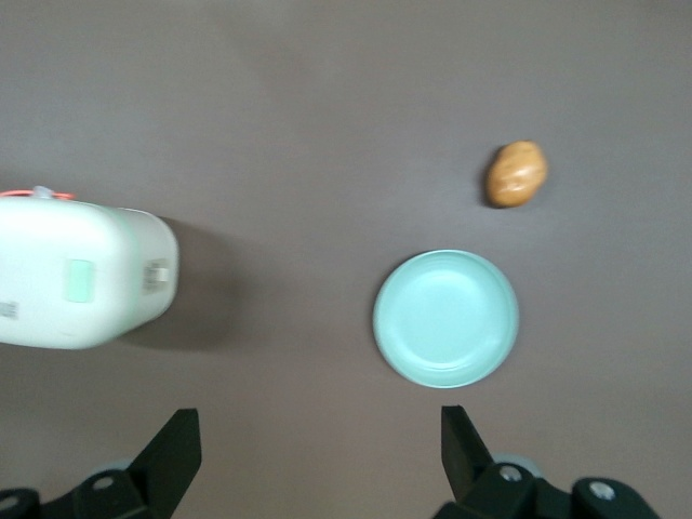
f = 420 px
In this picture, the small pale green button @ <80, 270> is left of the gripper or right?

Left

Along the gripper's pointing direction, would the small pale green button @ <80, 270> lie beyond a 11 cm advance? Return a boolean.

True

